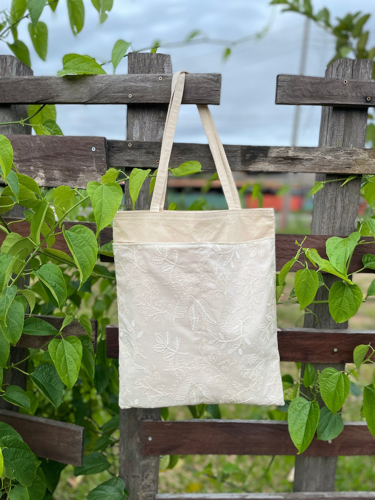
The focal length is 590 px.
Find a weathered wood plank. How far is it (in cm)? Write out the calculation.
Pixel: (60, 158)
Endpoints: (14, 154), (106, 163)
Size in pixels = sqrt((106 - 14)^2 + (163 - 154)^2) = 92 px
Physical size ≈ 20.8 cm
Distance = focal length * physical size / size in pixels = 590 * 20.8 / 92 = 133.4 cm
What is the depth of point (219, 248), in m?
1.245
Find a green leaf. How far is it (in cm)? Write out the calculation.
Pixel: (82, 249)
Endpoints: (77, 224), (88, 277)
Size in pixels = sqrt((88 - 77)^2 + (277 - 224)^2) = 54 px
Physical size ≈ 10.1 cm
Distance = focal length * physical size / size in pixels = 590 * 10.1 / 54 = 110.4 cm
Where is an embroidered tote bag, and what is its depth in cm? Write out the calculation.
Pixel: (196, 295)
Endpoints: (181, 72), (203, 402)
Size in pixels = sqrt((203 - 181)^2 + (402 - 72)^2) = 331 px
Physical size ≈ 70.3 cm
Distance = focal length * physical size / size in pixels = 590 * 70.3 / 331 = 125.3 cm
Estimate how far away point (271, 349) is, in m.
1.283
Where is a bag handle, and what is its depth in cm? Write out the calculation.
Pixel: (212, 143)
Endpoints: (174, 73), (230, 209)
Size in pixels = sqrt((230 - 174)^2 + (209 - 73)^2) = 147 px
Physical size ≈ 31.7 cm
Distance = focal length * physical size / size in pixels = 590 * 31.7 / 147 = 127.2 cm
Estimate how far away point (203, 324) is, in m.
1.252
